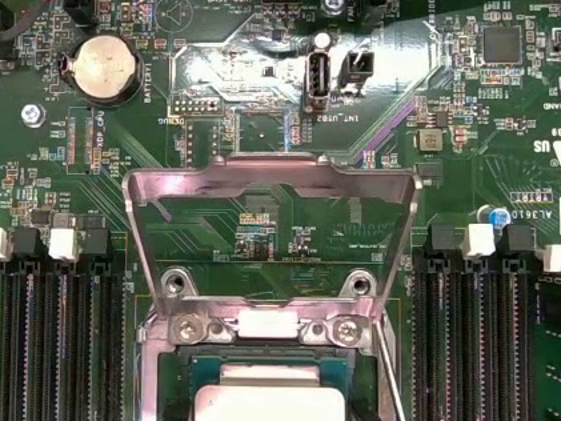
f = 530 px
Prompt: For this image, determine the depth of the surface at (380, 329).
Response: 0.158 meters

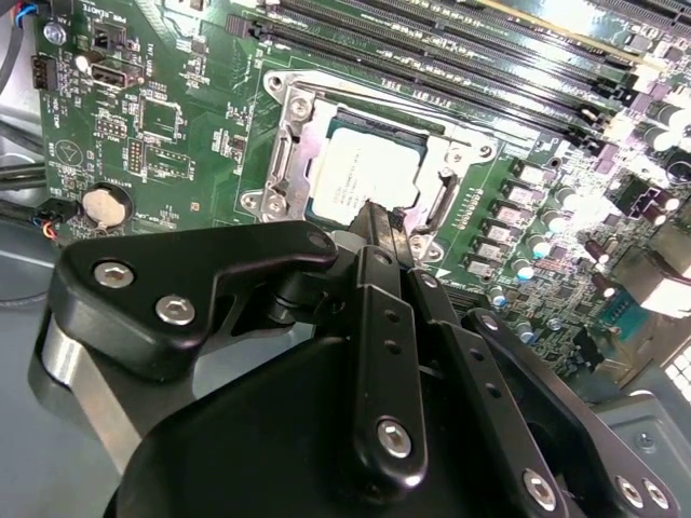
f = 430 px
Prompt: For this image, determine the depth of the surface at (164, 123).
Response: 0.185 meters

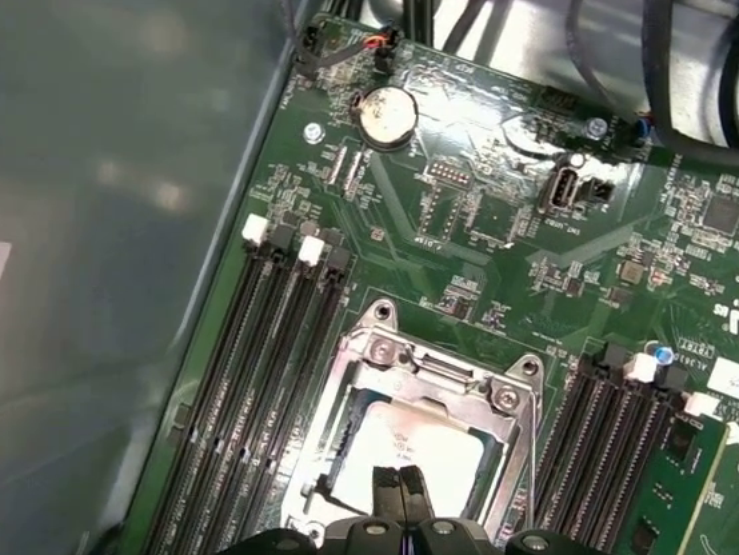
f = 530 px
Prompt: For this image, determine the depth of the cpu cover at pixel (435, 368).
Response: 0.184 meters

